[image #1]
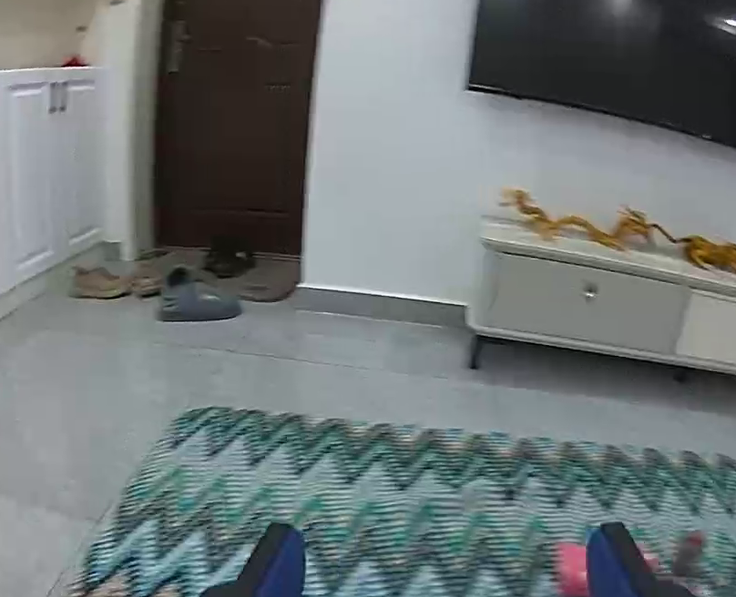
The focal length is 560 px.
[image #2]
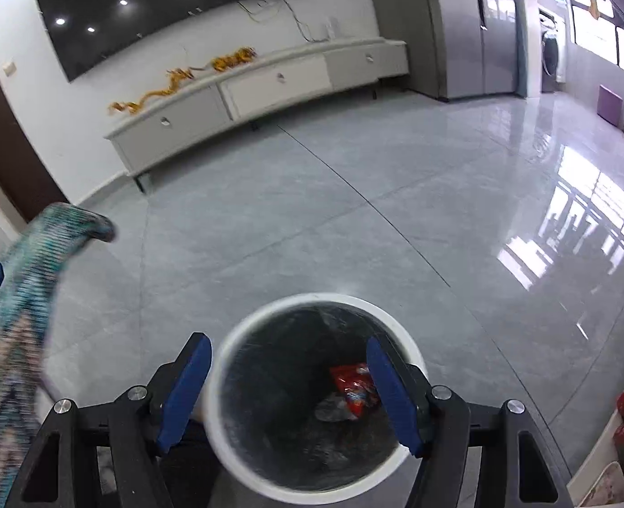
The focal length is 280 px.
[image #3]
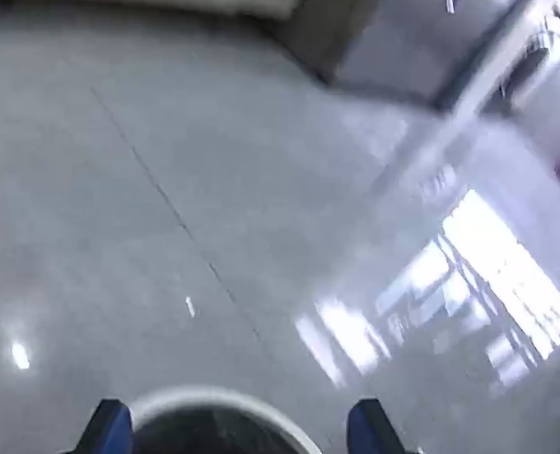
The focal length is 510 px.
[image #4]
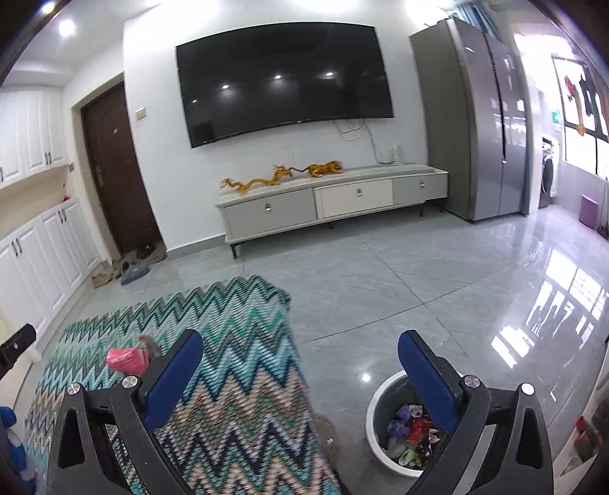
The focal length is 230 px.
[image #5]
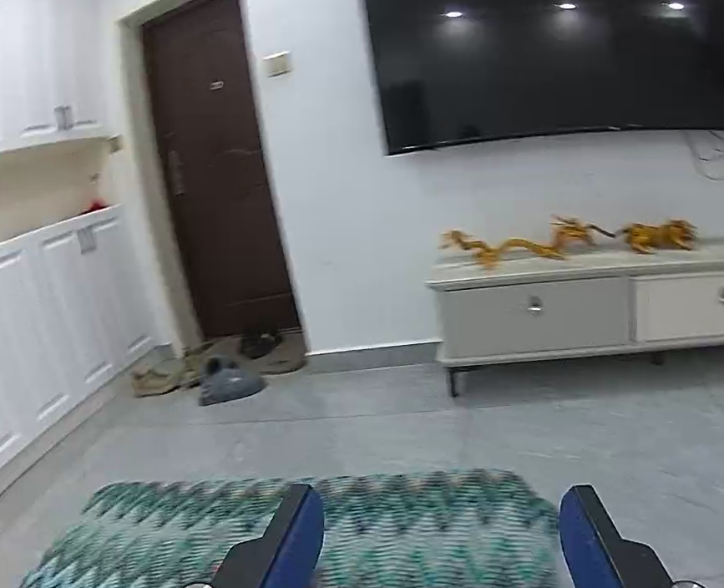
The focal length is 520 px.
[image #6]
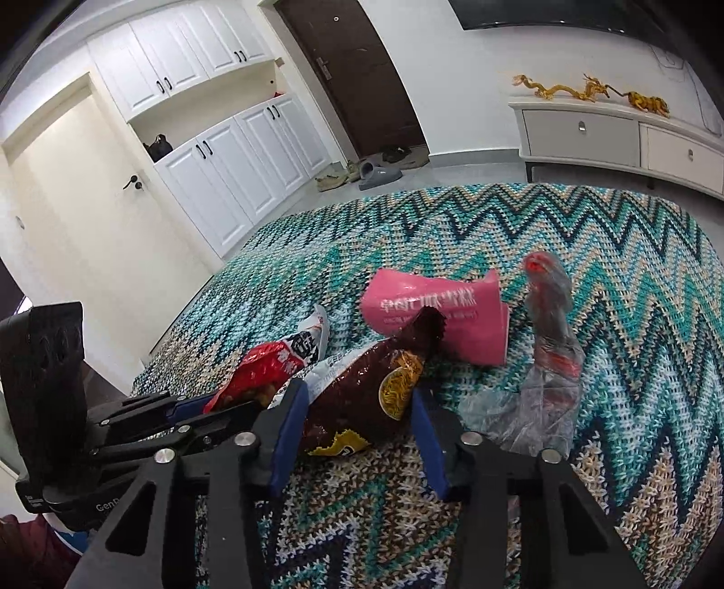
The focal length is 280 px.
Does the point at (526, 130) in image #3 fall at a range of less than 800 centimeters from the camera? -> yep
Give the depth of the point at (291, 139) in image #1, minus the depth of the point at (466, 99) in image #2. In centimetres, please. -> 94 centimeters
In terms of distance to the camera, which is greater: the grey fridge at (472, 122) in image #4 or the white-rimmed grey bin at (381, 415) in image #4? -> the grey fridge
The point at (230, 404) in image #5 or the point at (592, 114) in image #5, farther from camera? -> the point at (230, 404) in image #5
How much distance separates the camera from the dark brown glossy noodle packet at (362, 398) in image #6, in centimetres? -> 11 centimeters
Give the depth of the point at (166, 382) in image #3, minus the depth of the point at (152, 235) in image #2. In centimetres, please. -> -26 centimeters
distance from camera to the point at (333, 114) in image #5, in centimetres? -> 180 centimeters
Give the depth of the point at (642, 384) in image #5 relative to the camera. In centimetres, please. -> 149 centimeters
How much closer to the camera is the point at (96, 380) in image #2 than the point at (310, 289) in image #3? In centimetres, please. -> 47 centimeters
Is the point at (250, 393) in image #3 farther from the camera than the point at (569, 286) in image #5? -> nope
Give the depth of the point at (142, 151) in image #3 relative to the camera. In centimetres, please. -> 112 centimeters
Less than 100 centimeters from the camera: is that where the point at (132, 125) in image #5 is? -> nope
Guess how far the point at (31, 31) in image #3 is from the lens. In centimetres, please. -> 127 centimeters
